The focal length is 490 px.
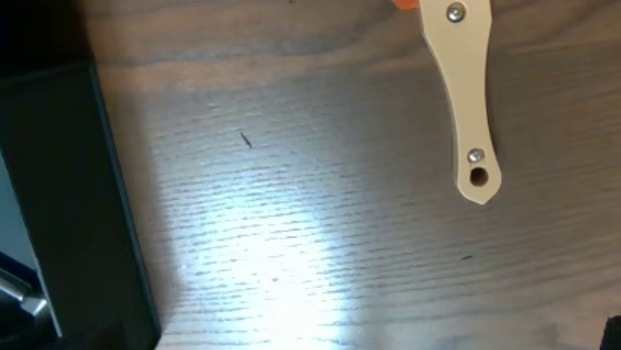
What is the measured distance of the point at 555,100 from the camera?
25.9cm

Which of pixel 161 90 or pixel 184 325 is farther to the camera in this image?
pixel 184 325

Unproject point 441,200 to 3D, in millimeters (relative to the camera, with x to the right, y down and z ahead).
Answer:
(78, 15, 284)

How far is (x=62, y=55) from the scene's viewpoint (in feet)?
0.894

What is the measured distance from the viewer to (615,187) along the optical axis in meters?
0.273

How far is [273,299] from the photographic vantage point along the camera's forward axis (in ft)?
1.038

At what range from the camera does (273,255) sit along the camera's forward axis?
12.02 inches

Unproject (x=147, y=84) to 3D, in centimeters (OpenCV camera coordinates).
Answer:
(-8.7, -4.9, 27.5)

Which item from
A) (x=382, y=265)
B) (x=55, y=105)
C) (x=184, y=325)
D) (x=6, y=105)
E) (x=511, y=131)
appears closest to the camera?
(x=6, y=105)

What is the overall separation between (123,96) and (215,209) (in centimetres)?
8.0

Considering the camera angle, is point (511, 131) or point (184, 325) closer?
point (511, 131)

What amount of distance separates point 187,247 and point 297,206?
0.241ft

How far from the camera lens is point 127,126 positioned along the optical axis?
0.931 feet

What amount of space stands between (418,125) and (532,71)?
0.221 feet

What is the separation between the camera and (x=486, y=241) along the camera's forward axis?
0.291m

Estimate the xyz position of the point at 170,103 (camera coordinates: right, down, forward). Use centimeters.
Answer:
(-7.5, -3.9, 27.7)

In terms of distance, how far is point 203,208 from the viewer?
0.298 meters

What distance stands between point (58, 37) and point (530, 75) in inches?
9.88

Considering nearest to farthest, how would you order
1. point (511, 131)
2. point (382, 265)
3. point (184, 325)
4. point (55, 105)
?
point (55, 105) < point (511, 131) < point (382, 265) < point (184, 325)

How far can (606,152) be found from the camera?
266 millimetres

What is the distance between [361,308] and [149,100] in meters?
0.178

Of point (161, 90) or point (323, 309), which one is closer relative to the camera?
point (161, 90)

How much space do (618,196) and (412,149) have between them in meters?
0.128
